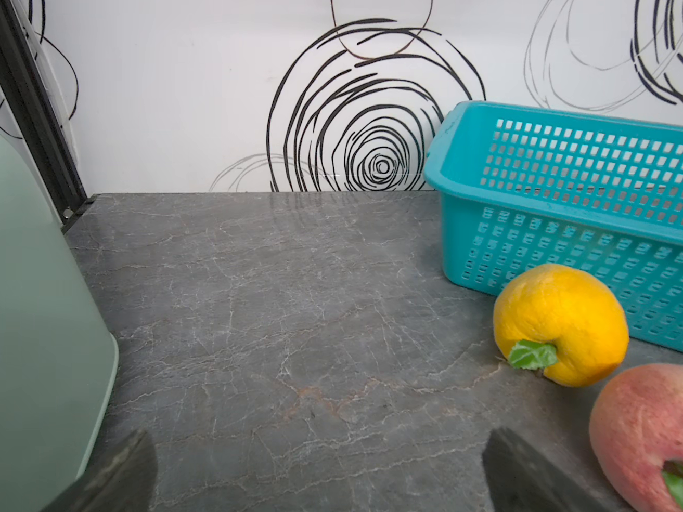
The approach depth from the fingertips to the speckled pink peach at x=667, y=412 is about 5.2 centimetres.
Relative to the gripper, the speckled pink peach at x=667, y=412 is on the right.
